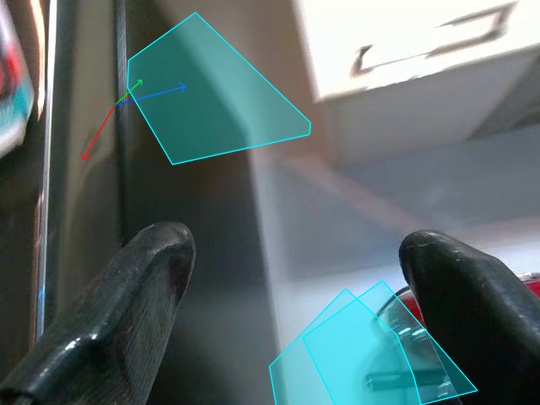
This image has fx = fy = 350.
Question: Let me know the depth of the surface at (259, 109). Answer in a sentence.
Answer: It's 876 mm away.

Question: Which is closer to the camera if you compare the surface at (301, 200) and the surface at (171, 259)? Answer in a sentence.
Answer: The surface at (171, 259) sits closer.

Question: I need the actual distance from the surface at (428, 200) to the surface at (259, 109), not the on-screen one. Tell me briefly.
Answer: Around 467 mm.

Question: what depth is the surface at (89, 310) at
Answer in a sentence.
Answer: It's 61 mm away.

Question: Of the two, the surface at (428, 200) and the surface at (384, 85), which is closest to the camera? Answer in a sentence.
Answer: The surface at (384, 85) is the nearer one.

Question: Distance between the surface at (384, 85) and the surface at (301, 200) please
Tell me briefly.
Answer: Close to 408 mm.

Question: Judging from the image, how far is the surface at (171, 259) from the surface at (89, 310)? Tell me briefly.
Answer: Estimated: 23 mm.

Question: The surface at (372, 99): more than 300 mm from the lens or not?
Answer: yes

